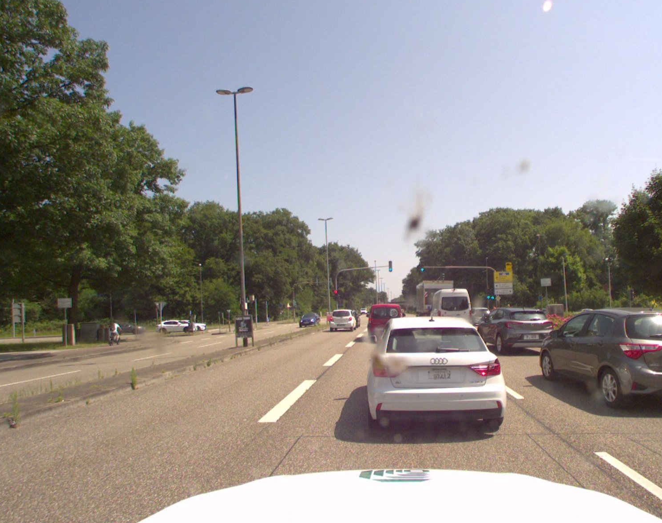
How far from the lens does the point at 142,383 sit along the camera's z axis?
916 cm

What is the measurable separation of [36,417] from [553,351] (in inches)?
341

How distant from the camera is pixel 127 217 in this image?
865 inches

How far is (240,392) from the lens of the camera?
8146mm

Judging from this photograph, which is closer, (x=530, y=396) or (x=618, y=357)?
(x=618, y=357)

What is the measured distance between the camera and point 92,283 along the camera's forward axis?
125 feet

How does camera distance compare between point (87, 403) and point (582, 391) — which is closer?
point (582, 391)

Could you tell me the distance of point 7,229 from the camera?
2034 cm

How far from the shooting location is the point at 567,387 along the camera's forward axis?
7.36 m

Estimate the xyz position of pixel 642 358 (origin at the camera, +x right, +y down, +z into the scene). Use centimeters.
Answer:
(434, 131, 537)

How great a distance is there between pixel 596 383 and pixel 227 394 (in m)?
6.39

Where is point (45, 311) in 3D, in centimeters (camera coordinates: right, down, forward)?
(-4849, 901, 8176)

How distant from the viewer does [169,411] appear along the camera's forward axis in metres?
6.80

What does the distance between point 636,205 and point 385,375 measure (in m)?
23.3

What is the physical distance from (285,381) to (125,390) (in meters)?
2.99

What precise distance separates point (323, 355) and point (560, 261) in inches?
1507

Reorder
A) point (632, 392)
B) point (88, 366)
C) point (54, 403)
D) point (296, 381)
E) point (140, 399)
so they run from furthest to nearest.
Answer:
point (88, 366) > point (296, 381) > point (140, 399) > point (54, 403) > point (632, 392)

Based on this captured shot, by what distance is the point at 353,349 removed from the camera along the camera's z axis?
16.2 m

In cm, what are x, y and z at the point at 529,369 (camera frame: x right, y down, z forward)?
(487, 259, 974)

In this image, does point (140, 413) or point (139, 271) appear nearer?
point (140, 413)

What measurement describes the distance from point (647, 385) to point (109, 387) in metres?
9.01

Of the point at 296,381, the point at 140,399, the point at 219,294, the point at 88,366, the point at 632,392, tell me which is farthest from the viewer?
the point at 219,294

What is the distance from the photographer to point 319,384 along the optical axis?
28.1 ft
